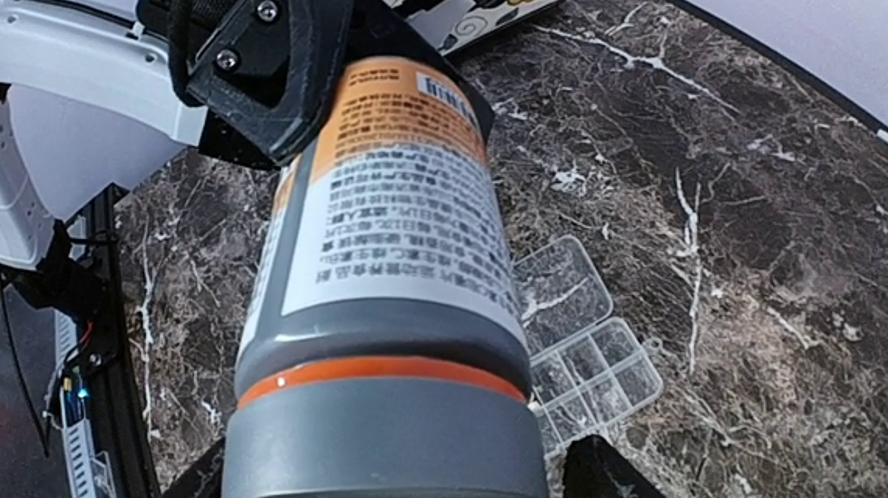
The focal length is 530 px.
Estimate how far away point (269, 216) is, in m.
0.546
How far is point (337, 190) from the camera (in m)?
0.094
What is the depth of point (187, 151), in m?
0.683
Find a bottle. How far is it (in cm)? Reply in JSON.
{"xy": [382, 436], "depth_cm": 6.0}
